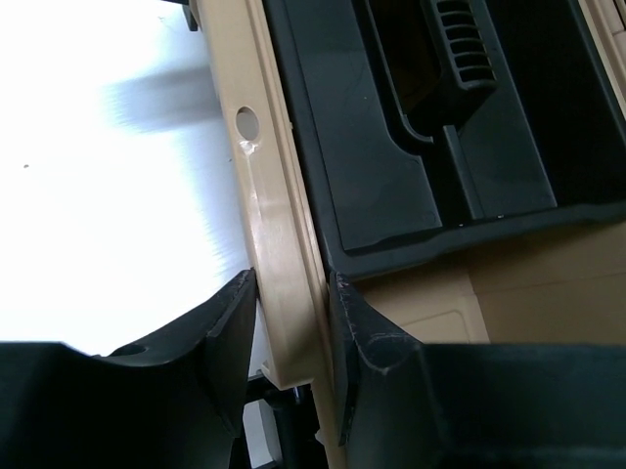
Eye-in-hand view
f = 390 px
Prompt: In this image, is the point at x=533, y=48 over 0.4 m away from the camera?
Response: no

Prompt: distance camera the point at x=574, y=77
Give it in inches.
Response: roughly 8.7 in

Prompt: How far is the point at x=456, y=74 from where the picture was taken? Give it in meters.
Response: roughly 0.192 m

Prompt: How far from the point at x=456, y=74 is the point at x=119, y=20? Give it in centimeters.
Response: roughly 29.1 cm

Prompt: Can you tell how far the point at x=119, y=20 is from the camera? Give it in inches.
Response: roughly 12.9 in

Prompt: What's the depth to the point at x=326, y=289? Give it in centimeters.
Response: roughly 15.0 cm

